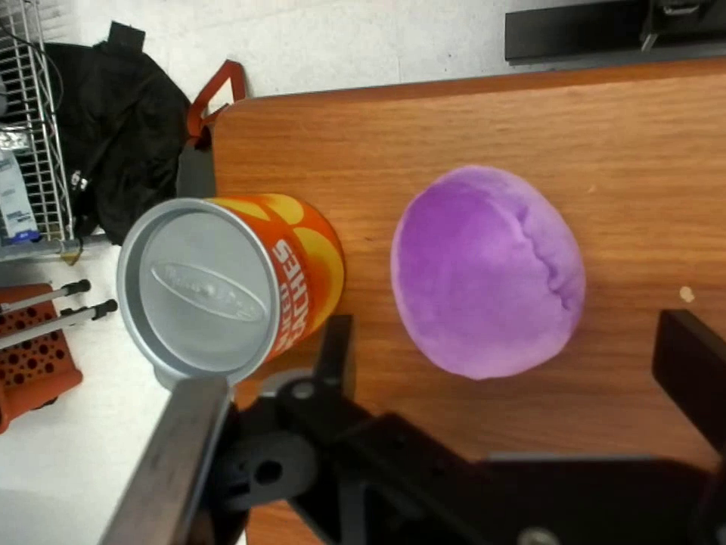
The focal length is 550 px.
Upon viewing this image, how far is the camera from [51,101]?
1101 mm

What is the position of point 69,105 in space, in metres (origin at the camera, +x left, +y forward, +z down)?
(0.577, 1.153, -0.331)

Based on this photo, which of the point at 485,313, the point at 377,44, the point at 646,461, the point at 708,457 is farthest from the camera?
the point at 377,44

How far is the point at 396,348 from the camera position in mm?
231

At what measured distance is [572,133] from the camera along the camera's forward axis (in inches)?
7.50

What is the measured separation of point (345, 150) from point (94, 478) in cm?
140.4

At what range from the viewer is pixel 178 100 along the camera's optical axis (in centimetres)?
108.0

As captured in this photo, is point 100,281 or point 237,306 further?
point 100,281

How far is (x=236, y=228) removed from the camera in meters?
0.19

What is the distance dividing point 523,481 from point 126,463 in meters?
1.42

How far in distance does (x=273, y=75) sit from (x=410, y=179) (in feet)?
2.88

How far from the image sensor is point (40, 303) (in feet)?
3.97

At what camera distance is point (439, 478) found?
0.273 ft

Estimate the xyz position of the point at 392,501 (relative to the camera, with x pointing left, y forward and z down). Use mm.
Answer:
(-5, 85, 35)

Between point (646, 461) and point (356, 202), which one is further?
point (356, 202)

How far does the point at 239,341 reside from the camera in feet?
0.66

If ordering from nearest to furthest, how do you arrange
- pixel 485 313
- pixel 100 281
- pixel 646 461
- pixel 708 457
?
1. pixel 646 461
2. pixel 485 313
3. pixel 708 457
4. pixel 100 281

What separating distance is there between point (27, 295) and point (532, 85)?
127.9 cm

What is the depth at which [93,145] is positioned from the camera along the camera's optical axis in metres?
1.15

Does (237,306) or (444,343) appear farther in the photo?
(237,306)

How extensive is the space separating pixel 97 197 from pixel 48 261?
25.0 centimetres

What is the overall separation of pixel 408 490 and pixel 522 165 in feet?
0.48

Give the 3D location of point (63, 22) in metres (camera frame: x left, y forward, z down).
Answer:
(0.594, 1.164, -0.500)
